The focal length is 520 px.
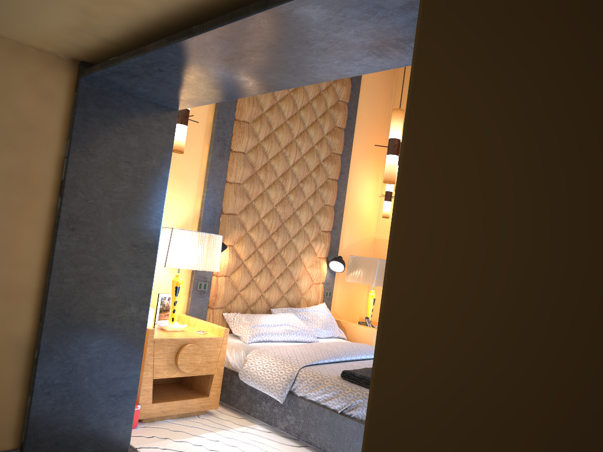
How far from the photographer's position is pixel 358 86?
6043mm

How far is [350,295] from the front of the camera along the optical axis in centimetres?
629

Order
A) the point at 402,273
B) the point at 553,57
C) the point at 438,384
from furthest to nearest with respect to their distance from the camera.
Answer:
1. the point at 402,273
2. the point at 438,384
3. the point at 553,57

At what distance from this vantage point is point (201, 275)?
185 inches

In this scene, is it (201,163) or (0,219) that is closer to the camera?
(0,219)

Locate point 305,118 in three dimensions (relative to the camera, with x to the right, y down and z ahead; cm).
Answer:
(5, -124, 543)

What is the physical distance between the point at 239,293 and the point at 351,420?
1956 mm

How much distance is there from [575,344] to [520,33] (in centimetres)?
27

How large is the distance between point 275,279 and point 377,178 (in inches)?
80.4

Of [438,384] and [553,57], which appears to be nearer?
[553,57]

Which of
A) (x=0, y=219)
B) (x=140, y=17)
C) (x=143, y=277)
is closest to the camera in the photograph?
(x=140, y=17)

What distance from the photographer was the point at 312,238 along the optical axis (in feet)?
18.5

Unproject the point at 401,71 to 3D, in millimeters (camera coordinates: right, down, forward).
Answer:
(1261, -2079, 6556)

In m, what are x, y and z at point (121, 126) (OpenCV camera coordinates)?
(-0.99, -0.61, 2.86)

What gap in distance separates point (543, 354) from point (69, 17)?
231 centimetres

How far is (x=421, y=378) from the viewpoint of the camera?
0.49 metres

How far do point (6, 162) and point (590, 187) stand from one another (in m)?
2.69

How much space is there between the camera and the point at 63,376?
2.73 metres

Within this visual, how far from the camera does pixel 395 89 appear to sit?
21.6 ft

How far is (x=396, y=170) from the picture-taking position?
370cm

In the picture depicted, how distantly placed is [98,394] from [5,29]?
1892 mm

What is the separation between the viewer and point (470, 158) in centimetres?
48

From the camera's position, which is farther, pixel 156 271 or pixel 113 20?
pixel 156 271
